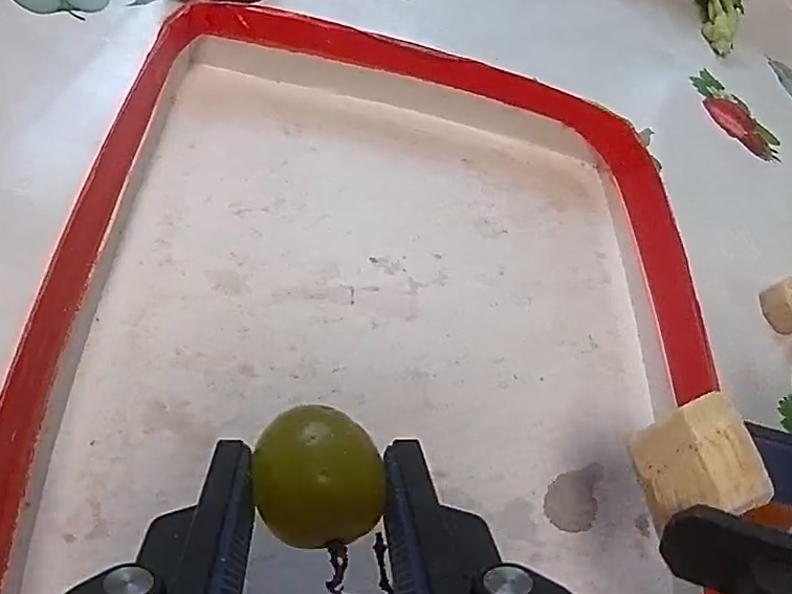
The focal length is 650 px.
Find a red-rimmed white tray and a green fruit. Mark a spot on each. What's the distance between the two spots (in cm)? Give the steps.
Red-rimmed white tray: pixel (53, 507), depth ~ 15.0 cm
Green fruit: pixel (315, 460), depth ~ 11.3 cm
Offset in the image plane ~ 7.2 cm
Depth offset = 15.0 - 11.3 = 3.7 cm
Straight-line distance = sqrt(offset in the image plane**2 + depth offset**2) = sqrt(7.2**2 + 3.7**2) = 8.1 cm
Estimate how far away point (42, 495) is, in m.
0.151
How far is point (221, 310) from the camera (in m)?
0.194
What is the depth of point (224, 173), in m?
0.226
